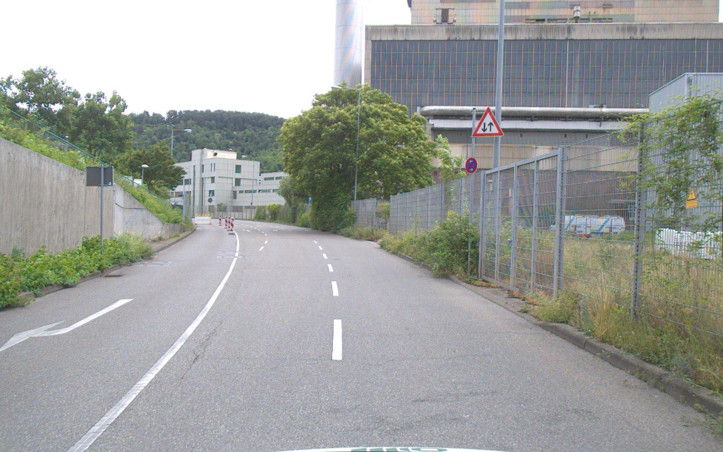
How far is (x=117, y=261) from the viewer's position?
1931cm

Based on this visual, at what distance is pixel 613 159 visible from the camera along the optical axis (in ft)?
27.1

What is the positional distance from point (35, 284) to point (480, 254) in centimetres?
1010

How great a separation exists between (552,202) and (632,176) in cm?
303

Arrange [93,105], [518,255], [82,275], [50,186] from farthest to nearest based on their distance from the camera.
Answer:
1. [93,105]
2. [50,186]
3. [82,275]
4. [518,255]

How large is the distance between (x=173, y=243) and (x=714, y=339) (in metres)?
30.9

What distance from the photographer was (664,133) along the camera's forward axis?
22.8ft

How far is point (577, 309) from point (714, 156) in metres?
3.40

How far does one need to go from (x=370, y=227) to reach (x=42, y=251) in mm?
27512

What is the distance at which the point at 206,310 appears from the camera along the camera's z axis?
10.3m

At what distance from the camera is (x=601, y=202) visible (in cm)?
870

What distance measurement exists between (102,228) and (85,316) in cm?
1419

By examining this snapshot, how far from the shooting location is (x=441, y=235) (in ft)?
63.1

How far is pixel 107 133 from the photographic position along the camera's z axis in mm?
40005

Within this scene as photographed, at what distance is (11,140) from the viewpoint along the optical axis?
50.5 feet

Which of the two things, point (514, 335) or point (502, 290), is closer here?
point (514, 335)

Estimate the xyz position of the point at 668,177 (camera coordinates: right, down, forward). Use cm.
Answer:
(345, -48, 696)

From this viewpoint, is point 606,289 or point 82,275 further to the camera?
point 82,275

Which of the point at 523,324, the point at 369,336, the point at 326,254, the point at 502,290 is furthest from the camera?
the point at 326,254

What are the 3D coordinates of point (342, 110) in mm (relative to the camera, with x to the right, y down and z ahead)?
(-1996, -8482, 48225)

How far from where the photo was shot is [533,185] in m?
11.8

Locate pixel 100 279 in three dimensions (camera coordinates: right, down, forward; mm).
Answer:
(-7056, 1436, 16086)

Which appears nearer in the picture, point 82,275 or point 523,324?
point 523,324
